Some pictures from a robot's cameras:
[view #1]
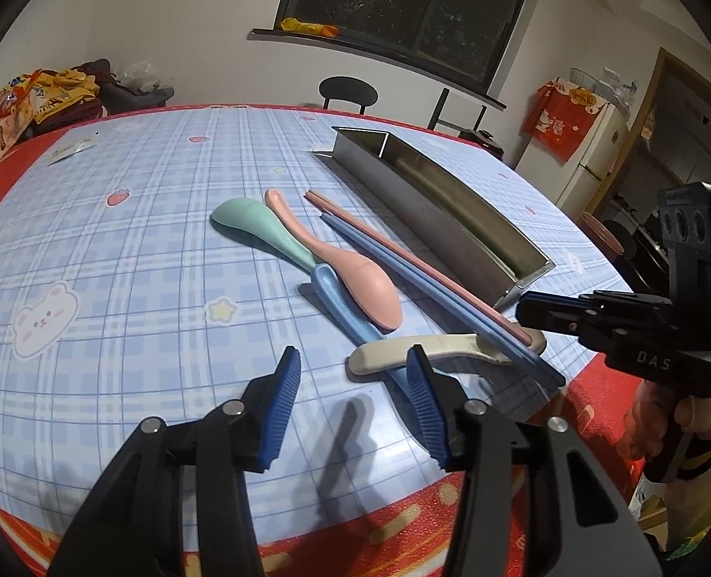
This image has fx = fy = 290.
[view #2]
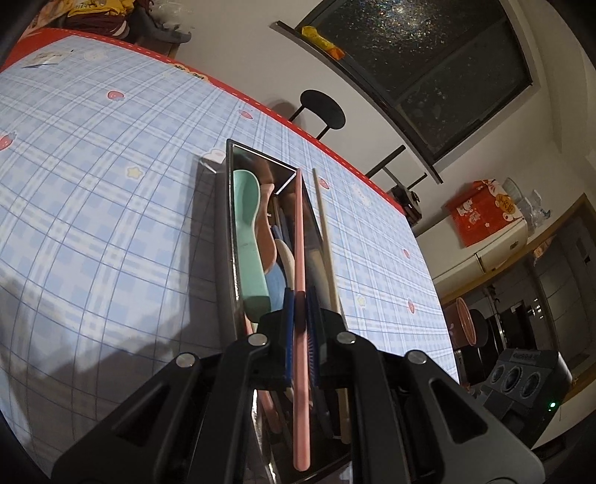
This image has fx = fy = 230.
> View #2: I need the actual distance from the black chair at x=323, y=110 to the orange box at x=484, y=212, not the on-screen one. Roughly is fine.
1.46 meters
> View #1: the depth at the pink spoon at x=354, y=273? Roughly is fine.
0.18 meters
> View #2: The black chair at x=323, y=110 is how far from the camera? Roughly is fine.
0.93 meters
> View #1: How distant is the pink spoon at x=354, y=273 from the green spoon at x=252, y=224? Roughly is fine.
0.08 meters
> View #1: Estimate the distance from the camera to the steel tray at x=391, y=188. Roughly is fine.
0.27 meters
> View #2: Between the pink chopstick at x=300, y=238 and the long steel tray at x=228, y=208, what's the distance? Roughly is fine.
0.06 meters
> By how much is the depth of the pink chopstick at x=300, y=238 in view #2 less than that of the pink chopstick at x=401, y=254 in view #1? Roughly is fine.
0.05 meters
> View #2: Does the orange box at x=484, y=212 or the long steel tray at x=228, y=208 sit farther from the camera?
The orange box
